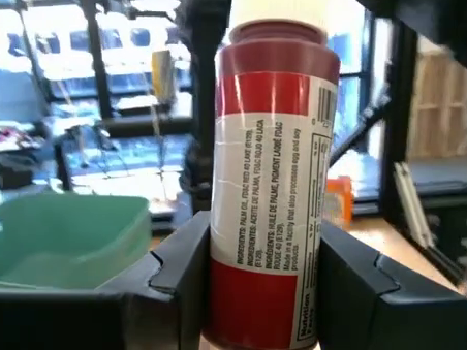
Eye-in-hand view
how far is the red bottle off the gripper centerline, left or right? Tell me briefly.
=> From here, 0.2 cm to the right.
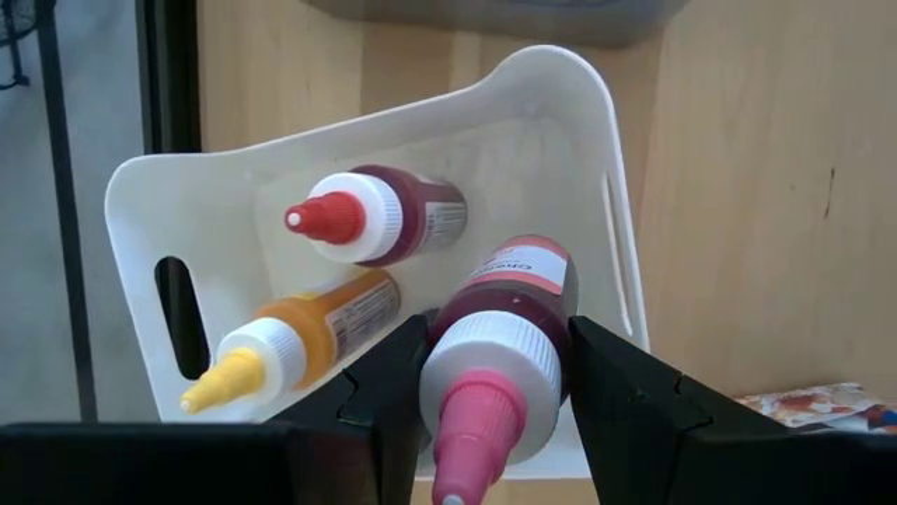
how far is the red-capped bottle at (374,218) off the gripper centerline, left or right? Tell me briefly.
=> From here, 3.3 cm to the left.
